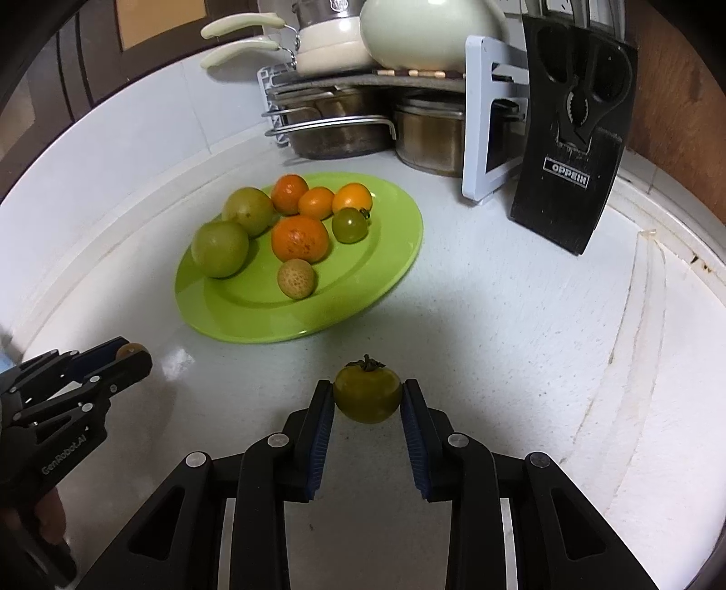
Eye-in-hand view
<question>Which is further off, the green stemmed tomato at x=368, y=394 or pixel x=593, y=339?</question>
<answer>pixel x=593, y=339</answer>
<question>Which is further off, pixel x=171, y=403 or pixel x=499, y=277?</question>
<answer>pixel x=499, y=277</answer>
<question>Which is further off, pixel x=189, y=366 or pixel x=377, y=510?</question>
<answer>pixel x=189, y=366</answer>
